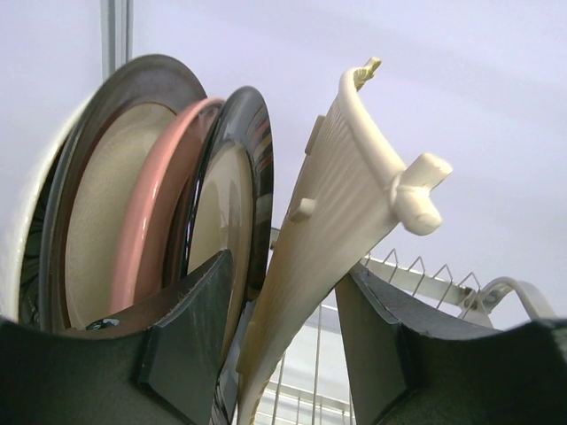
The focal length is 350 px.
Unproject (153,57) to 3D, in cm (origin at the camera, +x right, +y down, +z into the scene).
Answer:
(-6.9, -8.3, 17.9)

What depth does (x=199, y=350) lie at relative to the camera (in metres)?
0.10

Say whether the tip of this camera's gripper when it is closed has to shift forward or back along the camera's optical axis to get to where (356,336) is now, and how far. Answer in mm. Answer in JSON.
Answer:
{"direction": "back", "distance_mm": 45}

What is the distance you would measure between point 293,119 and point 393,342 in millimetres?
495

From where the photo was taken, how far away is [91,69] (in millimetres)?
471

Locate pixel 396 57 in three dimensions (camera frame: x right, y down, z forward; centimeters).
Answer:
(15.0, -21.8, 46.7)

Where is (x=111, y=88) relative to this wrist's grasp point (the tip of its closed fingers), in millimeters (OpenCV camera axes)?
(-76, -75, 3)

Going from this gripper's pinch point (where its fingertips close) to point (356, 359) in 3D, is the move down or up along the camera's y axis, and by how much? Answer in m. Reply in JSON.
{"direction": "down", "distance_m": 0.026}

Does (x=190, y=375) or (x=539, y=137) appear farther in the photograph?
(x=539, y=137)

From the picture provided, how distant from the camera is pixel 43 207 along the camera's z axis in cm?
13.3

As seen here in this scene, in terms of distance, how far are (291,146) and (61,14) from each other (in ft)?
1.12

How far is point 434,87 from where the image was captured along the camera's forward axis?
483 mm

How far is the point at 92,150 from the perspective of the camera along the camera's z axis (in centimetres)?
15.4

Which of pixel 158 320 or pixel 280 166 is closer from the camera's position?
pixel 158 320

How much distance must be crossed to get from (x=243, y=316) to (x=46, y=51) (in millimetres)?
422

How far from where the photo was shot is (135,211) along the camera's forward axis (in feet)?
0.45

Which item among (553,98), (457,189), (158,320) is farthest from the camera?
(457,189)

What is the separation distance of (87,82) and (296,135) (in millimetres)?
305

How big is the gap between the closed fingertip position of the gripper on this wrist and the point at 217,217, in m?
0.10

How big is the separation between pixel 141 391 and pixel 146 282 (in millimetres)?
83

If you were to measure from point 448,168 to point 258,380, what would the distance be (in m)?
0.12

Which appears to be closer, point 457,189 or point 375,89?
point 375,89

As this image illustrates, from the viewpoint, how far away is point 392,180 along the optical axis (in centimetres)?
9.5

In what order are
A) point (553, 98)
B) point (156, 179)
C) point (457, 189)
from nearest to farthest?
point (156, 179)
point (553, 98)
point (457, 189)

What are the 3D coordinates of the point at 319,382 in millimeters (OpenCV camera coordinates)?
(62, 304, 641)

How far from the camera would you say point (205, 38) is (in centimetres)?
48.3

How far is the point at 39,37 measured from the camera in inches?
16.75
